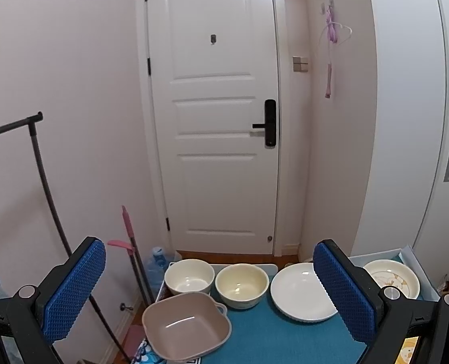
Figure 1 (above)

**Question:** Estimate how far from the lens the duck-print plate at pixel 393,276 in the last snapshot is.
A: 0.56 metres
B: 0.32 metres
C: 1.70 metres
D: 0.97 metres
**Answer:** A

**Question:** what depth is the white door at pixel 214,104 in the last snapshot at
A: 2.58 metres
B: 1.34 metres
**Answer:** B

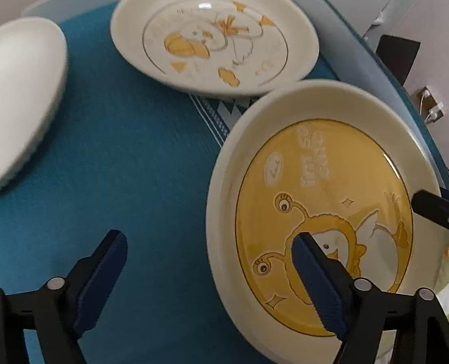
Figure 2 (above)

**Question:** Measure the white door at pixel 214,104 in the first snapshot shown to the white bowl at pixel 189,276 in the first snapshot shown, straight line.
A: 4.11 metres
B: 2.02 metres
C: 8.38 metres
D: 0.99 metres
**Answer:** D

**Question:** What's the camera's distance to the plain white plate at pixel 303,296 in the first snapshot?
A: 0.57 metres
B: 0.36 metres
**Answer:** A

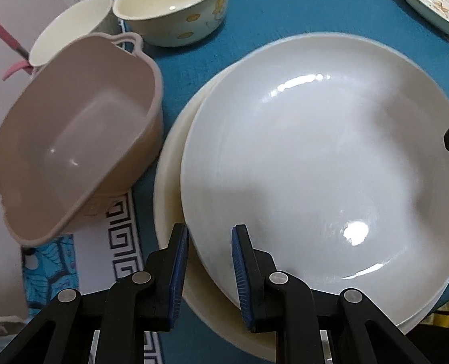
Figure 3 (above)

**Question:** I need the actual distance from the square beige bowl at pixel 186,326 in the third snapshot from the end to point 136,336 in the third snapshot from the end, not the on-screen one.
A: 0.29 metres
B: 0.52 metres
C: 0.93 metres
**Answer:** C

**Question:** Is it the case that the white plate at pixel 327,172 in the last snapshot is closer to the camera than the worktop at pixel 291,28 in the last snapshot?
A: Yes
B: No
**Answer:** A

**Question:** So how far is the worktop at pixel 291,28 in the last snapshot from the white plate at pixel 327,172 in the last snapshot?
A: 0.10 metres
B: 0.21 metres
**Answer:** B

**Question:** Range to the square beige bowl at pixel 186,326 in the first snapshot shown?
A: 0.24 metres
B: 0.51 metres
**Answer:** B

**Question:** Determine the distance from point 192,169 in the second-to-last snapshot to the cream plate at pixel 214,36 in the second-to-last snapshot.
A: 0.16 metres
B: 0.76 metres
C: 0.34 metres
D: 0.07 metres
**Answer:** A

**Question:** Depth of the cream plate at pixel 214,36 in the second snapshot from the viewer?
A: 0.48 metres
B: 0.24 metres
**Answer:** B

